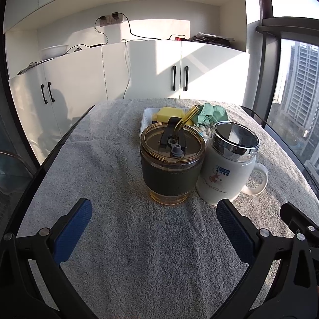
[request] Find the depth of the cloth at x=209, y=113. No need to be exact.
[reply] I'd say 14 inches.
[request] Find the depth of the surface at x=109, y=33. No need to be exact.
[reply] I'd say 30 inches.
[request] Find the depth of the white lidded mug at x=231, y=167. No need to be exact.
[reply] I'd say 7 inches.
[request] Find the depth of the tray at x=145, y=118. No need to be exact.
[reply] I'd say 17 inches.
[request] Find the depth of the surface at x=149, y=182. No need to be exact.
[reply] I'd say 8 inches.
[request] Find the depth of the surface at x=260, y=71. No need to be exact.
[reply] I'd say 23 inches.
